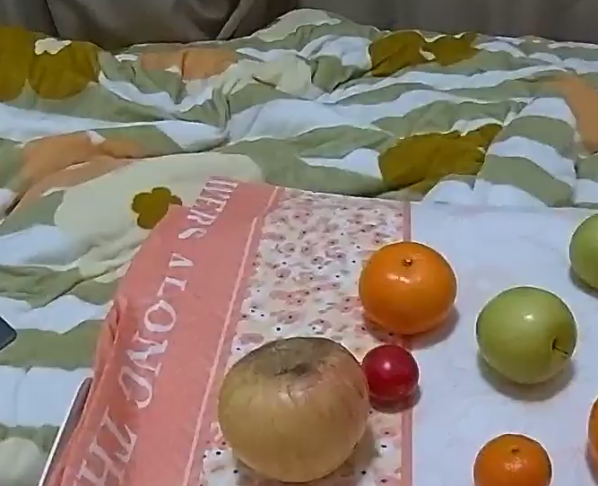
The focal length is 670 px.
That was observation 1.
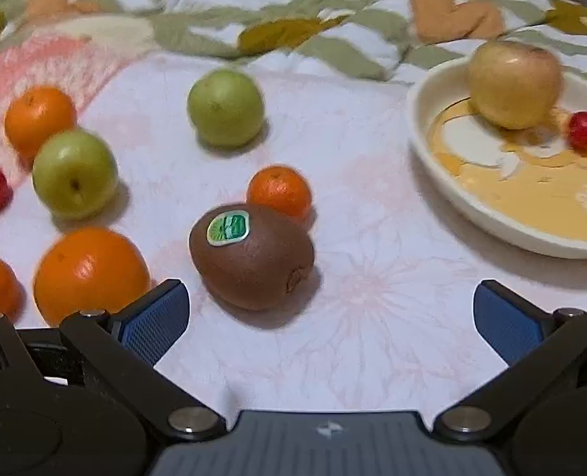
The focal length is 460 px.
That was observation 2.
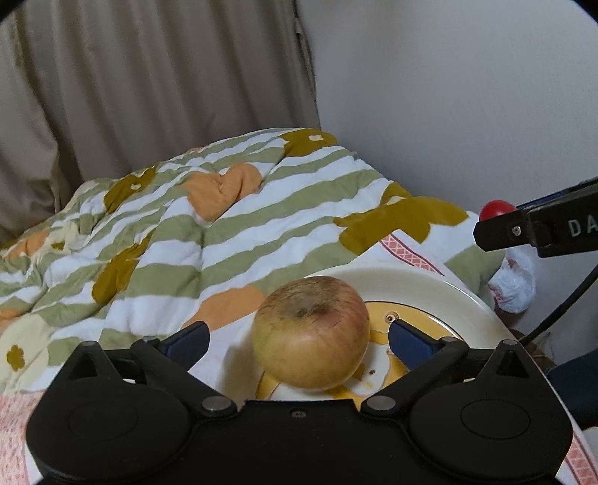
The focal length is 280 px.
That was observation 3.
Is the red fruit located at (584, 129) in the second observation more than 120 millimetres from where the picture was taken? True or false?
True
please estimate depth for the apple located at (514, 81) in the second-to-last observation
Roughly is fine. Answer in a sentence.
It's about 274 millimetres away.
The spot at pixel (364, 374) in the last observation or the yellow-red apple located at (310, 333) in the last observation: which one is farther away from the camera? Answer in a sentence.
My answer is the spot at pixel (364, 374) in the last observation.
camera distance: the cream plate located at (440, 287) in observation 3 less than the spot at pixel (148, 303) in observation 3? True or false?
True
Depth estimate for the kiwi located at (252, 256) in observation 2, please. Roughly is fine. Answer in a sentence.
I'd estimate 209 millimetres.
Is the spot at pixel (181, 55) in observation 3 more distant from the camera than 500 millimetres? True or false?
True
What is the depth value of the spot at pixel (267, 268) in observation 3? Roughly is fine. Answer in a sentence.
The spot at pixel (267, 268) in observation 3 sits about 471 millimetres away.
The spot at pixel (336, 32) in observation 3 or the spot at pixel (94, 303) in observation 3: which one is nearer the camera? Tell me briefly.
Looks like the spot at pixel (94, 303) in observation 3.
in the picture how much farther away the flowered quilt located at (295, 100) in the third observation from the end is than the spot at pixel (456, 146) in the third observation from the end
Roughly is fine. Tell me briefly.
Just about 144 millimetres.
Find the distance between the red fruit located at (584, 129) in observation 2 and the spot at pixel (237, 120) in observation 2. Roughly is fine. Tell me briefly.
Close to 249 millimetres.
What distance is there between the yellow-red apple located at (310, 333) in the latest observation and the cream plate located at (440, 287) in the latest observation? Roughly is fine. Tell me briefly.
115 millimetres
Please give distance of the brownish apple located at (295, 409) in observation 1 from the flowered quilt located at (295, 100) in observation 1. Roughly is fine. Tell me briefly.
~834 millimetres
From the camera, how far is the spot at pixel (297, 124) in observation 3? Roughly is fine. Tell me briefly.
1230 millimetres or so.
